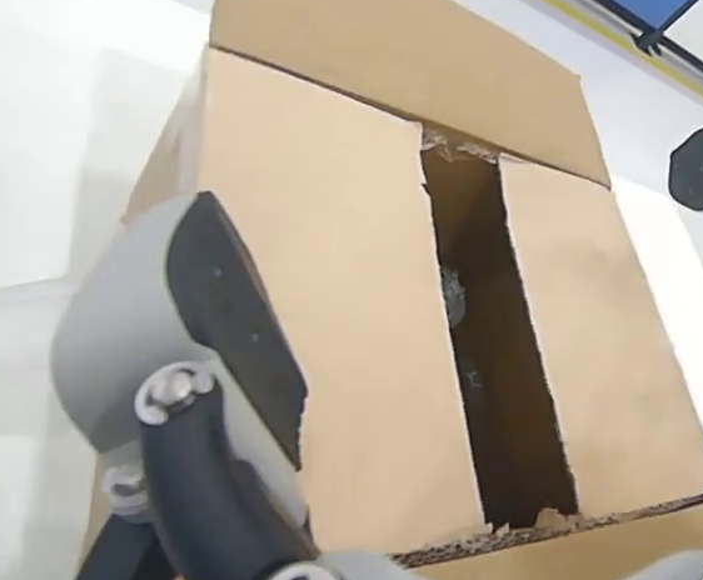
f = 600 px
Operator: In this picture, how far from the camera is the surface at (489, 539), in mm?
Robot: 253
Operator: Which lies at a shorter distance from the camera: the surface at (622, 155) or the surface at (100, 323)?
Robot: surface at (100, 323)
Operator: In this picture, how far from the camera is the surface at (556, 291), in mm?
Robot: 356
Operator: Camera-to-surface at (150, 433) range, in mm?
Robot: 84
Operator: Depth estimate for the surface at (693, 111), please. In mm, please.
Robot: 2874
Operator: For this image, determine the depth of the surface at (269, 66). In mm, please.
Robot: 316
